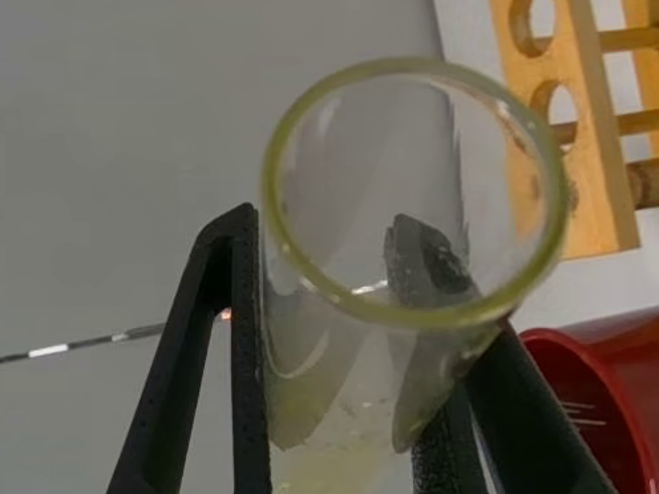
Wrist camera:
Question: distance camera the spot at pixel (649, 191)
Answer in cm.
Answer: Estimated at 26.4 centimetres.

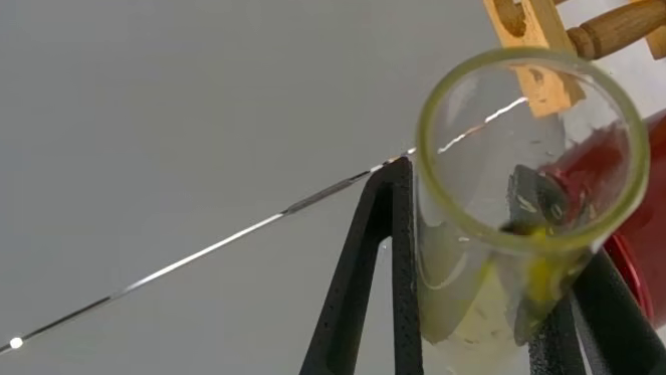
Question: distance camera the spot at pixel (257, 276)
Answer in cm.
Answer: Estimated at 44.7 centimetres.

